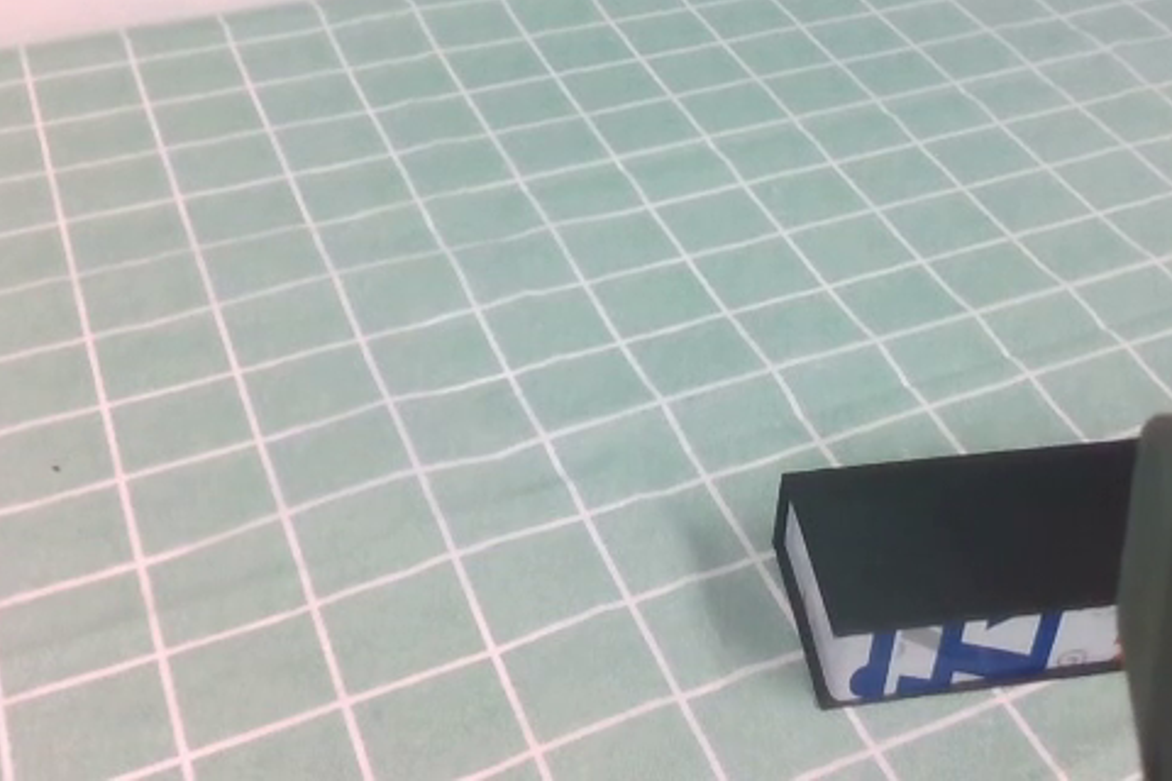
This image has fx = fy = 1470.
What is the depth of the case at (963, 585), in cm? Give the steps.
Actual size ≈ 7.1 cm
Edge pixels: (950, 458), (974, 686)
Size in pixels = √((974 − 950)² + (686 − 458)²) = 229 px
Depth = focal length × actual size ÷ size in pixels = 1470 × 7.1 ÷ 229 = 45.6 cm
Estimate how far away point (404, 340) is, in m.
0.60
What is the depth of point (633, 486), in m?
0.55
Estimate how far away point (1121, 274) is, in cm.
64.5
